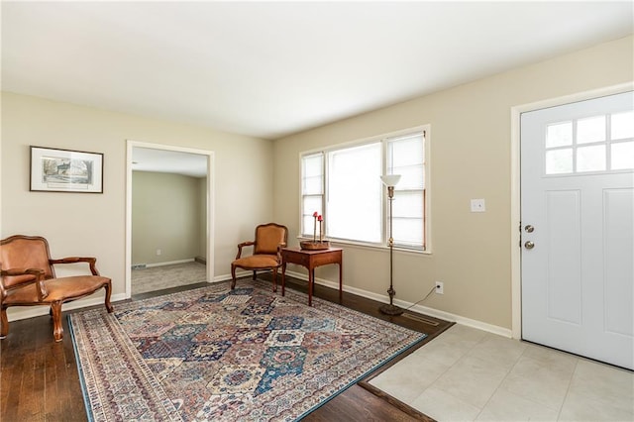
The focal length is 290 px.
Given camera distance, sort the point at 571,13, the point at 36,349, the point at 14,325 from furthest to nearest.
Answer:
the point at 14,325 > the point at 36,349 > the point at 571,13

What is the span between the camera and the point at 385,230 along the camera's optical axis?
3.61 meters

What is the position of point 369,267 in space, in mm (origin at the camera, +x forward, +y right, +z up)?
(3771, 681, -732)

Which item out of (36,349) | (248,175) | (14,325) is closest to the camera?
(36,349)

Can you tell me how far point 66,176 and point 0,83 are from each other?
1.01m

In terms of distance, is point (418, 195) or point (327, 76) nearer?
point (327, 76)

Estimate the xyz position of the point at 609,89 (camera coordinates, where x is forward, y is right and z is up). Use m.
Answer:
(2.17, 2.17, 0.90)

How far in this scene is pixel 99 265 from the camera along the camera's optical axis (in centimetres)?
360

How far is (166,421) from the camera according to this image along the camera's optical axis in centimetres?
158

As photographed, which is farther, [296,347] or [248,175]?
[248,175]

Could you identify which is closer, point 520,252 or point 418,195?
point 520,252

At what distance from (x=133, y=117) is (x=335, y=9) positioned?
3236 mm

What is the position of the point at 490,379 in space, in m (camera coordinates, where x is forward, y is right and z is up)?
(1.98, 1.17, -1.14)

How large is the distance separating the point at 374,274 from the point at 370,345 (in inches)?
51.7

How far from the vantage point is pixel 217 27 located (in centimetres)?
200

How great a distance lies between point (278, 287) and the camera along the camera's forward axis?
4.21 metres

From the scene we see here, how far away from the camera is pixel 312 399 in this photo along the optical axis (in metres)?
1.77

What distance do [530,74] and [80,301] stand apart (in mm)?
5186

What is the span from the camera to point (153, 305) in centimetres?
345

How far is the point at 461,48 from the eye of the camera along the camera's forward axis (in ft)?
7.39

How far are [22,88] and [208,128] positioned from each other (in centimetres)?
201

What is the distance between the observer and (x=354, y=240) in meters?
4.01

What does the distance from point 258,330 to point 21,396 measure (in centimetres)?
158
